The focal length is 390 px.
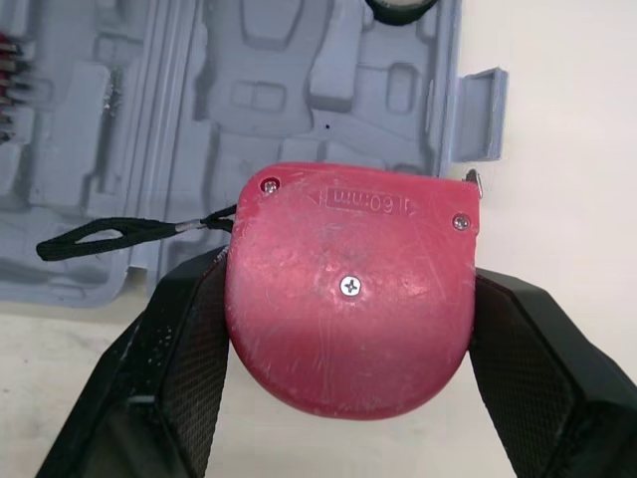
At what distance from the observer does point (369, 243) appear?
0.285 feet

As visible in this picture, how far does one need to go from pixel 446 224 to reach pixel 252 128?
116 mm

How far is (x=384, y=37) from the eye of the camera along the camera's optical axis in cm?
17.9

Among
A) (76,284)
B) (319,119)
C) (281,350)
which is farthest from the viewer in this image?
(319,119)

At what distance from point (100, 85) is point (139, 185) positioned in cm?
4.7

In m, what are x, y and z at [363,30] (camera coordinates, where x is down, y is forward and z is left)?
(-0.098, 0.176, -0.020)

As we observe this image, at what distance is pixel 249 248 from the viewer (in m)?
0.086

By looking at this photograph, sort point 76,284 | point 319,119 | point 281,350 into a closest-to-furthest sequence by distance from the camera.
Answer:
point 281,350
point 76,284
point 319,119

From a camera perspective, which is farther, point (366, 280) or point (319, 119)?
point (319, 119)

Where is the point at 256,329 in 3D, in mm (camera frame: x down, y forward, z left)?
(18, 82, 13)

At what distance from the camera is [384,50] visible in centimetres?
17.9

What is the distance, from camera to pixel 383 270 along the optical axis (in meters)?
0.086

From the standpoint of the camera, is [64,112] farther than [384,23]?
No

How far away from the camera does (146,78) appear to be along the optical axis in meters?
0.158

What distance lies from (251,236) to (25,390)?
0.518 ft

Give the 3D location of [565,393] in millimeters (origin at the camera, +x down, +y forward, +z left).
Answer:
(23, 59, -38)

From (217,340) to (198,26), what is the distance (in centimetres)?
14.2

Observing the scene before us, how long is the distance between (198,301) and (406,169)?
0.130m

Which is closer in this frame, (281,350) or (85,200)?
(281,350)

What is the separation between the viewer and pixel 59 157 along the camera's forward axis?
6.18 inches

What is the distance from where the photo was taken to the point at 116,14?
17.0cm

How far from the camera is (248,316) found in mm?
83
